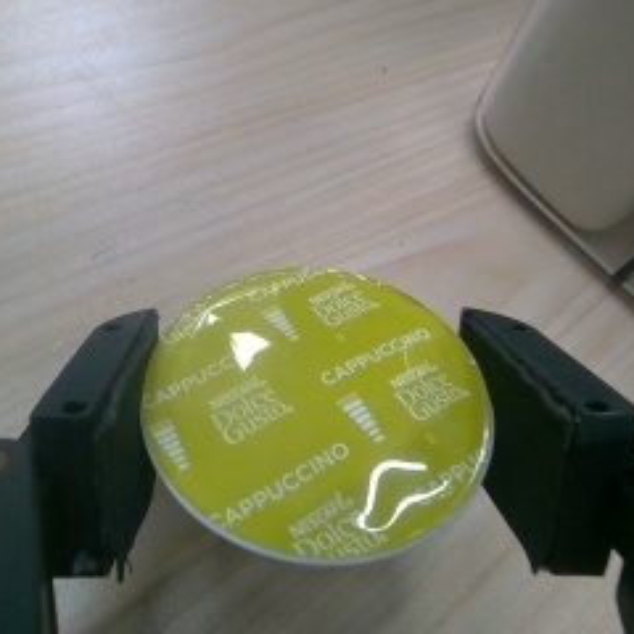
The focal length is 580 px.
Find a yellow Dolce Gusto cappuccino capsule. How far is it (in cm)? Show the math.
Pixel: (318, 405)
Edge pixels: (143, 417), (490, 417)
Span in pixels = 490 − 143 = 347 px
True span ≈ 4.6 cm
Depth = focal length × true span / span in pixels = 580 × 4.6 / 347 = 7.7 cm
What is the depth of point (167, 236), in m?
0.153
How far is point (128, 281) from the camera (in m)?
0.144
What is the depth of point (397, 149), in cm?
18.7
